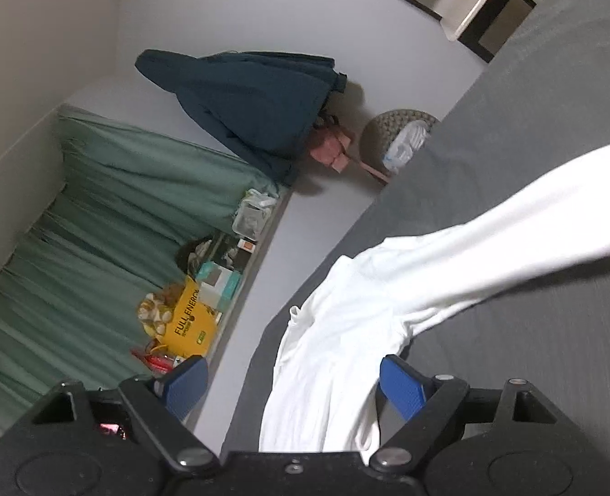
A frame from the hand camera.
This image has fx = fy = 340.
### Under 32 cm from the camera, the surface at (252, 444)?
no

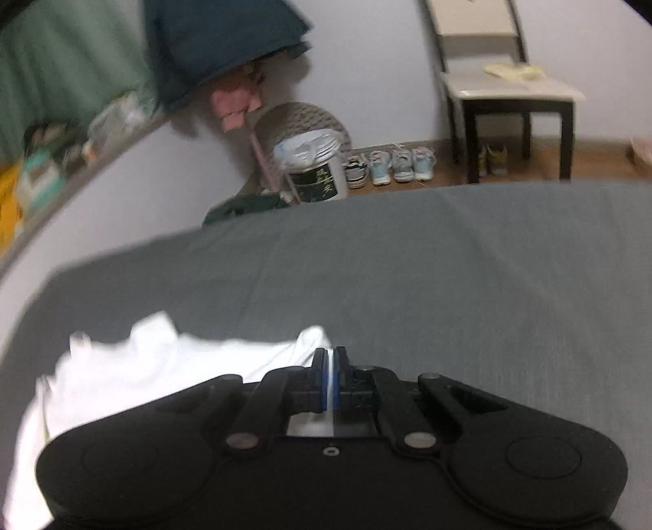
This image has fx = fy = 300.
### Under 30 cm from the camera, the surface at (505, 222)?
yes

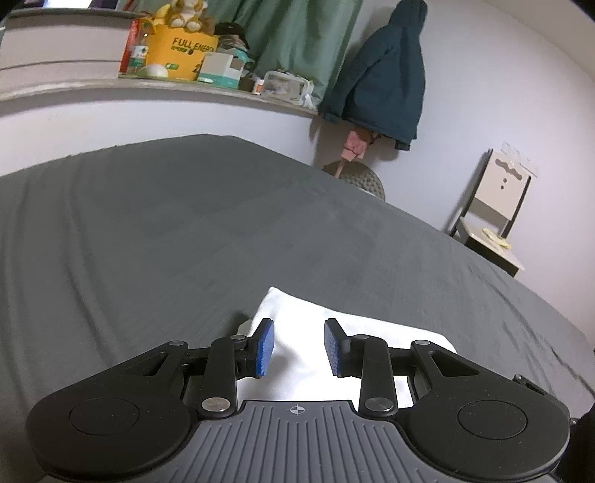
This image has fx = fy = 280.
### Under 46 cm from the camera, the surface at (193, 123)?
no

